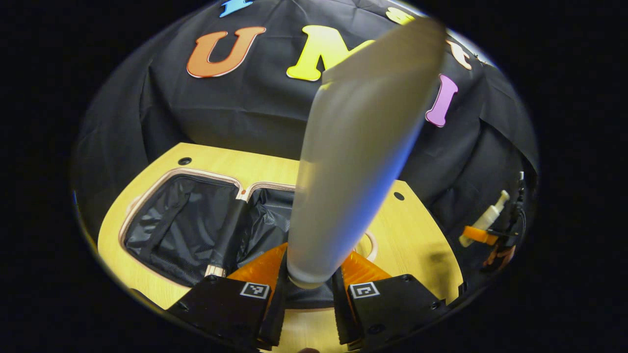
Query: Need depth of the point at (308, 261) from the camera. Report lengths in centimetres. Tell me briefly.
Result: The camera is separated from the point at (308, 261) by 7.9cm.
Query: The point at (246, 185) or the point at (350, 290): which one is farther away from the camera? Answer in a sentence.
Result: Out of the point at (246, 185) and the point at (350, 290), the one further from the camera is the point at (246, 185).
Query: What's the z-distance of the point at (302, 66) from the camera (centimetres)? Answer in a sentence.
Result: The photo places the point at (302, 66) at a depth of 36.4cm.
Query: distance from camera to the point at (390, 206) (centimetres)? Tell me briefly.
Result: Measured from the camera, the point at (390, 206) is 48.0cm away.
